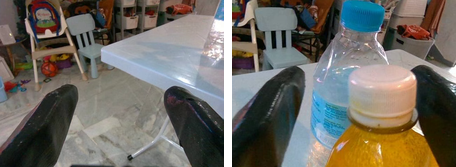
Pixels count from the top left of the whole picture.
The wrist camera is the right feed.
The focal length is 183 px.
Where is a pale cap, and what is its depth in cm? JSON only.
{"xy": [382, 90], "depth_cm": 6.9}
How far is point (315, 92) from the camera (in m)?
0.157
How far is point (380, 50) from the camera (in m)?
0.148
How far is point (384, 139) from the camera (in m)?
0.074
